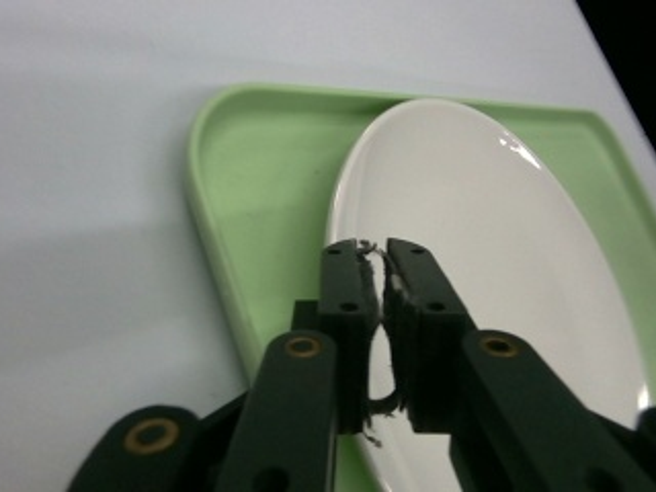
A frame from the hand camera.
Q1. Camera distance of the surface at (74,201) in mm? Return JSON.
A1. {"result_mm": 114}

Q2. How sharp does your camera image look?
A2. The image is somewhat soft and grainy, but the main objects are still easy to make out.

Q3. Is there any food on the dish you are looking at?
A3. No, it looks empty.

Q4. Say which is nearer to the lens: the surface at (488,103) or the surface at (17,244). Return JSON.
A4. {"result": "surface at (17,244)"}

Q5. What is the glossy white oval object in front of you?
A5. It is a white plate.

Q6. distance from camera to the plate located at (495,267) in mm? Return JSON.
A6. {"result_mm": 213}

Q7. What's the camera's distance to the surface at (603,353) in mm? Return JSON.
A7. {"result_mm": 231}

